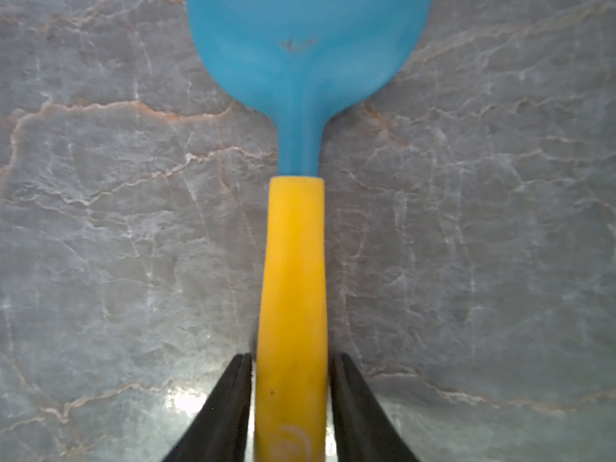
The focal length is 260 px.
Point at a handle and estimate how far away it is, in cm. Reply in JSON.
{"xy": [293, 322], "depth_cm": 7.4}
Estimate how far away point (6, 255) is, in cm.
11.8
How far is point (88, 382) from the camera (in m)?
0.12
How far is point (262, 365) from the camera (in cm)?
7.7
